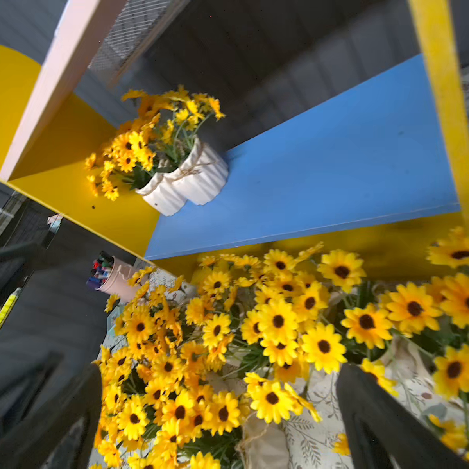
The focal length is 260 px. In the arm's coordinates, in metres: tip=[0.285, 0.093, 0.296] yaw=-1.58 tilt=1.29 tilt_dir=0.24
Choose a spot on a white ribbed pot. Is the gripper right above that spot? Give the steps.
White ribbed pot: at (197, 179)
Going straight down, the gripper lands at: (371, 430)
Gap right in the image ≈ -0.147 m
Gap up in the image ≈ 0.325 m
Image right, in the arm's axes = (cos(yaw), sin(yaw)) = (cos(-1.58), sin(-1.58)) = (-0.009, -1.000)
Image up, in the arm's axes = (-sin(yaw), cos(yaw)) = (1.000, -0.009)
Move = gap right × image right + gap up × image up = -0.147 × (-0.009, -1.000) + 0.325 × (1.000, -0.009) = (0.326, 0.144) m
New position = tip + move = (0.285, 0.093) + (0.326, 0.144) = (0.611, 0.237) m
Length of the move = √(0.326² + 0.144²) = 0.356 m
Lined up (within 0.02 m)? 0.356 ≥ 0.02, so no
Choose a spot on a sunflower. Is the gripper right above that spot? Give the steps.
Sunflower: at (458, 375)
Going straight down, the gripper lands at: (371, 430)
Gap right in the image ≈ 0.060 m
Gap up in the image ≈ 0.026 m
Image right, in the arm's axes = (cos(yaw), sin(yaw)) = (cos(-1.58), sin(-1.58)) = (-0.009, -1.000)
Image up, in the arm's axes = (-sin(yaw), cos(yaw)) = (1.000, -0.009)
Move = gap right × image right + gap up × image up = 0.060 × (-0.009, -1.000) + 0.026 × (1.000, -0.009) = (0.025, -0.060) m
New position = tip + move = (0.285, 0.093) + (0.025, -0.060) = (0.310, 0.033) m
Length of the move = √(0.025² + (-0.060)²) = 0.065 m
Lined up (within 0.02 m)? 0.065 ≥ 0.02, so no
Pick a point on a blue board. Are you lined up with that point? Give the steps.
Blue board: at (348, 167)
Going straight down, the gripper lands at: (371, 430)
Gap right in the image ≈ 0.057 m (measured in the arm's xy plane; from this camera angle, the point appears left of the landing spot)
Gap up in the image ≈ 0.225 m
Image right, in the arm's axes = (cos(yaw), sin(yaw)) = (cos(-1.58), sin(-1.58)) = (-0.009, -1.000)
Image up, in the arm's axes = (-sin(yaw), cos(yaw)) = (1.000, -0.009)
Move = gap right × image right + gap up × image up = 0.057 × (-0.009, -1.000) + 0.225 × (1.000, -0.009) = (0.224, -0.059) m
New position = tip + move = (0.285, 0.093) + (0.224, -0.059) = (0.509, 0.034) m
Length of the move = √(0.224² + (-0.059)²) = 0.232 m
Lined up (within 0.02 m)? 0.232 ≥ 0.02, so no
